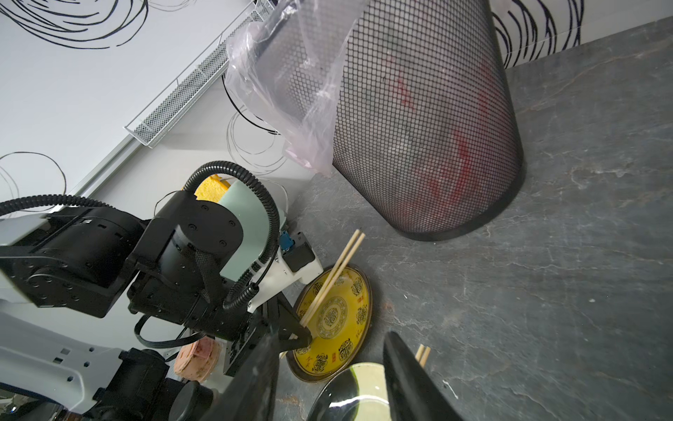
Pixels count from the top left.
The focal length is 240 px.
What depth would a depth sensor at the camera report for the surface at (522, 253)?
A. 37.2 cm B. 22.2 cm C. 62.5 cm D. 104.9 cm
Answer: B.
The surface at (241, 19) is less than 130 cm from camera, true?
A. No B. Yes
Answer: B.
Along the viewing direction, how far away is the surface at (377, 42)?
A. 26.7 cm B. 16.0 cm
Answer: B.
Is it the surface at (533, 318) or the surface at (152, 104) that's closer to the camera?
A. the surface at (152, 104) B. the surface at (533, 318)
Answer: B.
Which is more close to camera, the surface at (99, 164) or the surface at (512, 346)?
A. the surface at (99, 164) B. the surface at (512, 346)
Answer: B.
distance the surface at (522, 253) and the surface at (99, 164)
A. 13.5 cm B. 43.3 cm C. 77.7 cm D. 24.2 cm
Answer: C.
